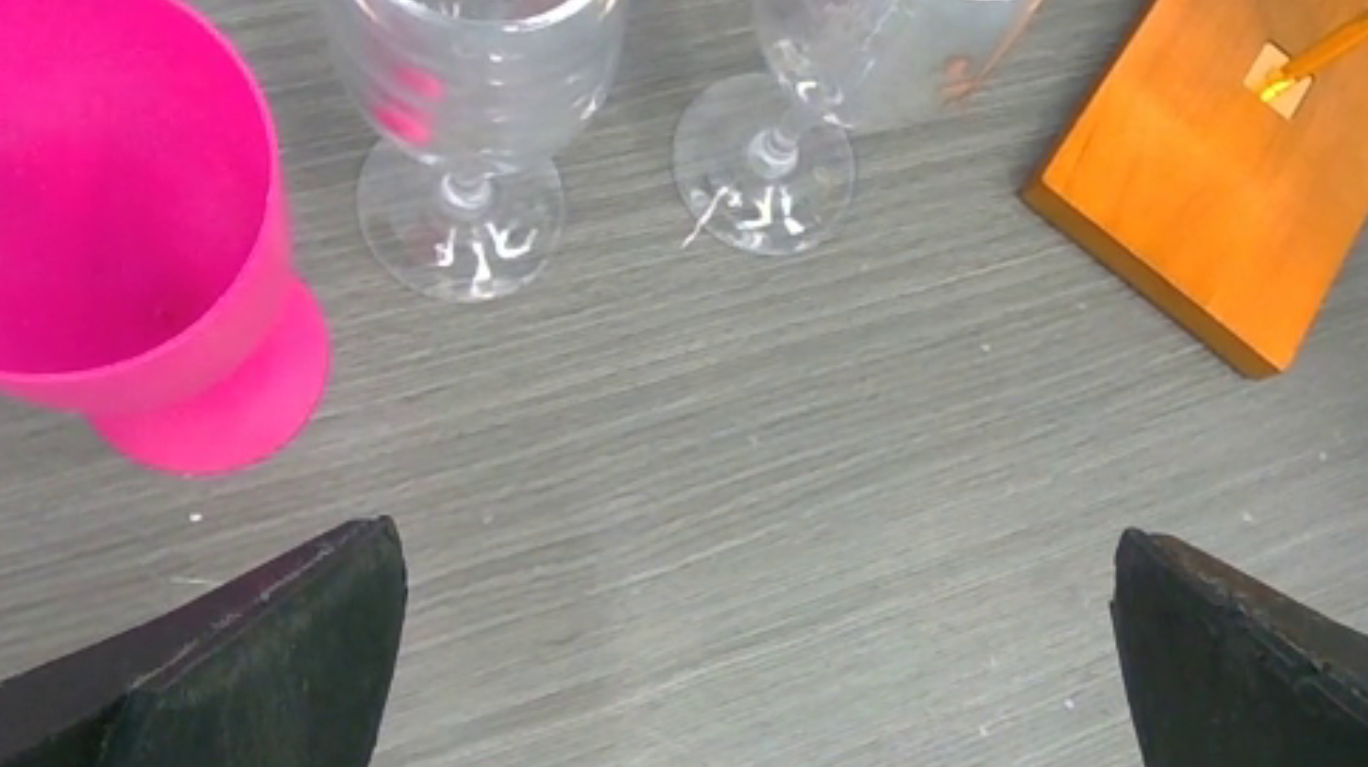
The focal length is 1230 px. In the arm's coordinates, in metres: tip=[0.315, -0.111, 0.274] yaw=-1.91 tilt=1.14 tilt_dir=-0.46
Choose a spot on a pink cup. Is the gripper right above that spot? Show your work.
Pink cup: pixel (29, 182)
Spot straight below the gripper: (561, 651)
Error right in the image ~ -0.136 m
Error up in the image ~ 0.099 m
Image right, in the arm's axes = (cos(yaw), sin(yaw)) = (cos(-1.91), sin(-1.91)) = (-0.333, -0.943)
Image up, in the arm's axes = (-sin(yaw), cos(yaw)) = (0.943, -0.333)
Move = error right * image right + error up * image up = -0.136 * (-0.333, -0.943) + 0.099 * (0.943, -0.333) = (0.139, 0.095) m
New position = tip + move = (0.315, -0.111) + (0.139, 0.095) = (0.454, -0.016) m
Distance to move = sqrt(0.139**2 + 0.095**2) = 0.168 m
Lined up (within 0.02 m)? 0.168 >= 0.02, so no
